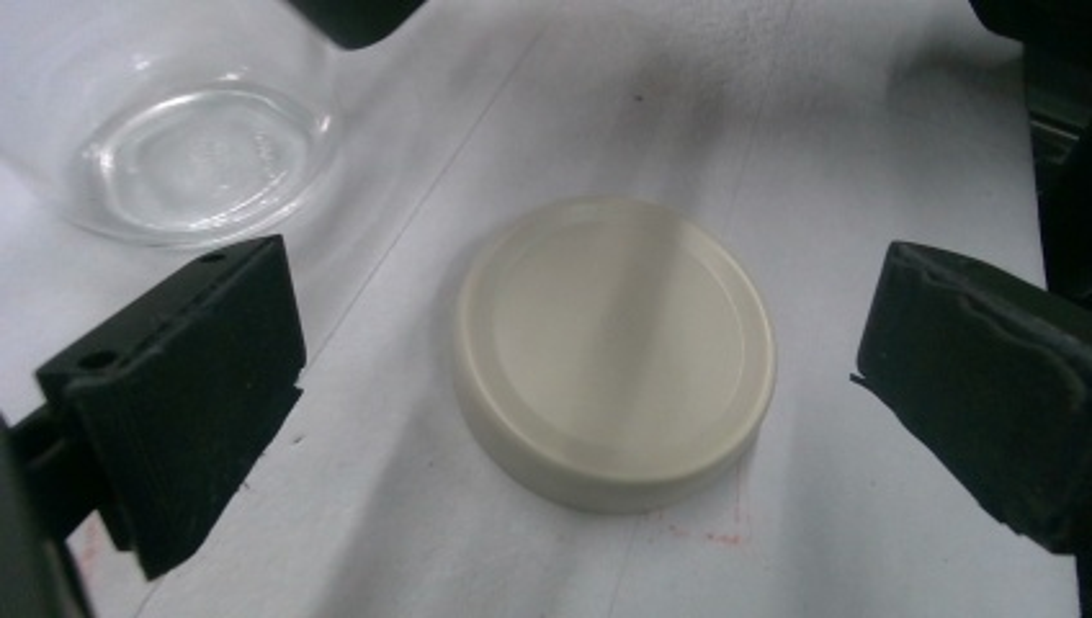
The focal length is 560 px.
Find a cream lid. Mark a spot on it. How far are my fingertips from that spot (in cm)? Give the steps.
Where the fingertips would meet: pixel (570, 285), depth ~ 10.8 cm
Cream lid: pixel (616, 351), depth ~ 13.7 cm
Forward = object depth - fingertip depth = 13.7 - 10.8 = 2.9 cm
Right of the fingertips ~ 1.3 cm
Down from the fingertips ~ 1.5 cm
Straight-line distance = sqrt(forward**2 + right**2 + down**2) = sqrt(2.9**2 + 1.3**2 + 1.5**2) = 3.5 cm
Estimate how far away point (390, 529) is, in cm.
13.0
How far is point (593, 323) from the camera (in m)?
0.141
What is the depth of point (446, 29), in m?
0.220
